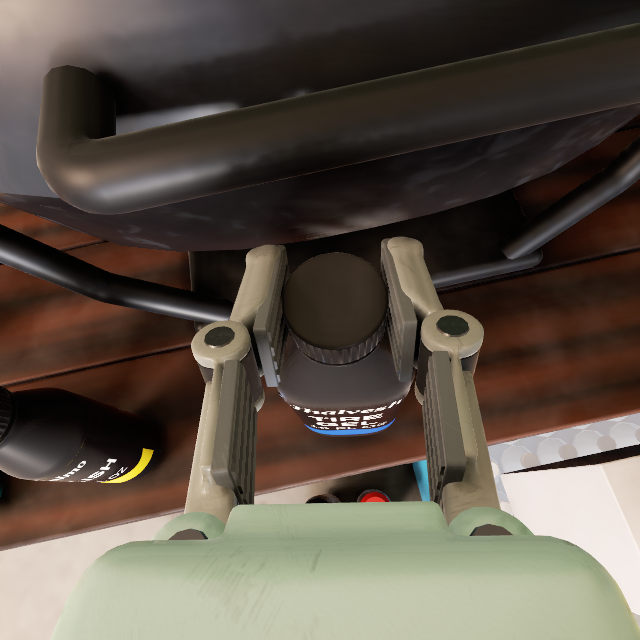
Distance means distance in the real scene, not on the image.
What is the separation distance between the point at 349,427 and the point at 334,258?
5.58 inches

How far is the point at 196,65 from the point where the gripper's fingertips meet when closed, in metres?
0.09

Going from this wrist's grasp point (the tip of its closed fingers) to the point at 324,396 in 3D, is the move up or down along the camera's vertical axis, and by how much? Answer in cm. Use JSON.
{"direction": "down", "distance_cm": 4.1}

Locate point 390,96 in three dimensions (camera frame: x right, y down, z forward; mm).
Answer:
(20, -63, 115)

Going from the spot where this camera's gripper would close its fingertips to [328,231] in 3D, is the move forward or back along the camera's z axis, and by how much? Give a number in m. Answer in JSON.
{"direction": "forward", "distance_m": 0.120}

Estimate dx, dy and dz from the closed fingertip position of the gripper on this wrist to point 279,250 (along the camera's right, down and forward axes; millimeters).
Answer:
(-19, -15, 1)

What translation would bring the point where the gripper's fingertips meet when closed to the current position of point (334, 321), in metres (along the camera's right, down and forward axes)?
(-0.001, 0.009, -0.012)

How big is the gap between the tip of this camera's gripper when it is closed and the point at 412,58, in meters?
0.09

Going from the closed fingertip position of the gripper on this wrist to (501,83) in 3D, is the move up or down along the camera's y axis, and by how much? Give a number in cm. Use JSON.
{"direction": "up", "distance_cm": 5.8}

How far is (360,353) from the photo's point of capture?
0.13 meters

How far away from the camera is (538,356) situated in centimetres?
32.4

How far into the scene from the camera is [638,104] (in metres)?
0.21

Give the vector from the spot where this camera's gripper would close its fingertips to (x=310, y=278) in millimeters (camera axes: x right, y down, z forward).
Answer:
(-8, -5, -6)

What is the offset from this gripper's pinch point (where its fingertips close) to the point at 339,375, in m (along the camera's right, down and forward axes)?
(0.003, 0.030, 0.024)

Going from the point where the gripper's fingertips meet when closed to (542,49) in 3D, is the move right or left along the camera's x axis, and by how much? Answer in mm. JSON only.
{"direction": "right", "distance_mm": 58}

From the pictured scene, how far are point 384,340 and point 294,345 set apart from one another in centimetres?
3.4

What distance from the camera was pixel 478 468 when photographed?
0.08 meters

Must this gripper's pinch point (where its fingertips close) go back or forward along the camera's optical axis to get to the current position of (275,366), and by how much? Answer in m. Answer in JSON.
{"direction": "back", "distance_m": 0.019}

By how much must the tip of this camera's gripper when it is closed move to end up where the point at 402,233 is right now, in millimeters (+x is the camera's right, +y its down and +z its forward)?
(67, -67, 218)

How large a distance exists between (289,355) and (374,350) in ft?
0.12
